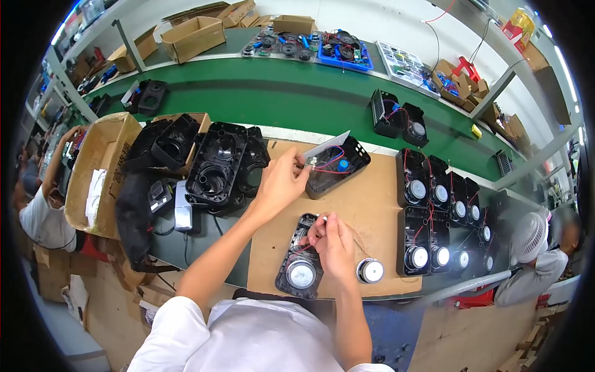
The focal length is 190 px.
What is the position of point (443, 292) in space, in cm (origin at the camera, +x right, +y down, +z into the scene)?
(37.2, 27.8, 34.0)

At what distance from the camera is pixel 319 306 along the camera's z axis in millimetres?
472

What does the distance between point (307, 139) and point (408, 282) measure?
1.617ft

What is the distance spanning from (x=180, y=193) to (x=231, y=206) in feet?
0.448

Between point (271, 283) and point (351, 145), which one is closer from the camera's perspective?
point (271, 283)

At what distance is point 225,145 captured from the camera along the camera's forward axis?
15.85 inches

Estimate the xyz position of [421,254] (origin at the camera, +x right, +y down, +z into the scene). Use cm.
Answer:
(29.2, 16.7, 38.0)

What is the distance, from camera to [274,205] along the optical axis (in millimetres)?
301

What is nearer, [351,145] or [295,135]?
[351,145]

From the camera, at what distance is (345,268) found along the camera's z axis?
10.98 inches

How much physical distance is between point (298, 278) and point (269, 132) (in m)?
0.396

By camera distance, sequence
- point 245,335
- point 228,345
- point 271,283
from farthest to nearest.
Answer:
point 271,283 > point 245,335 > point 228,345

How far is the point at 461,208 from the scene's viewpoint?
44.5cm

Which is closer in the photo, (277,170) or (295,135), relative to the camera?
(277,170)

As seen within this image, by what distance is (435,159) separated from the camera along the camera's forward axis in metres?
0.516

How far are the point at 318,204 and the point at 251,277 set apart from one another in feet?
0.771

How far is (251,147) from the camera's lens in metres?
0.499

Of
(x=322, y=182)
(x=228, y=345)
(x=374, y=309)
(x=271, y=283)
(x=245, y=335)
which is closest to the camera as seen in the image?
(x=228, y=345)

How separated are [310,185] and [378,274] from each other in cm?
27.0

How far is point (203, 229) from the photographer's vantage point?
0.431 m

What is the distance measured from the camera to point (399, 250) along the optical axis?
414mm

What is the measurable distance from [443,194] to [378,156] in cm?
23.7

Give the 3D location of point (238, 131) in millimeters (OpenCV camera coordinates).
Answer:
(-151, -130, 415)
